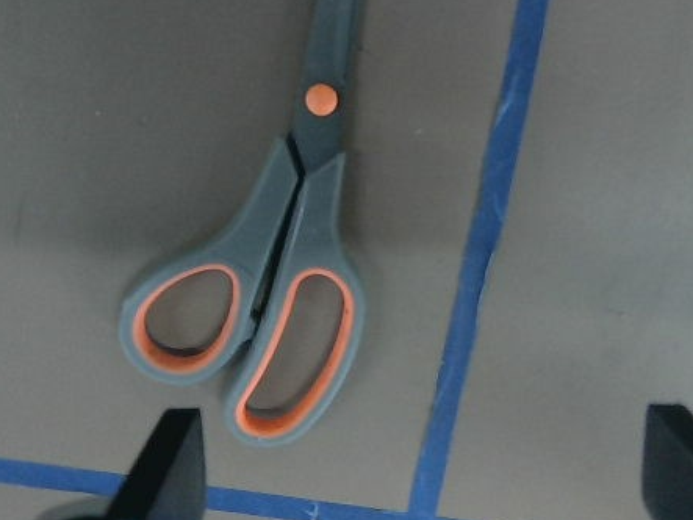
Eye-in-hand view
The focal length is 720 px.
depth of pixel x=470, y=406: 257 mm.
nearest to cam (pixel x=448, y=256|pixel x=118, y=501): Pixel x=118, y=501.
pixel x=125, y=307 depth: 242 mm.
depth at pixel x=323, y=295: 245 mm.
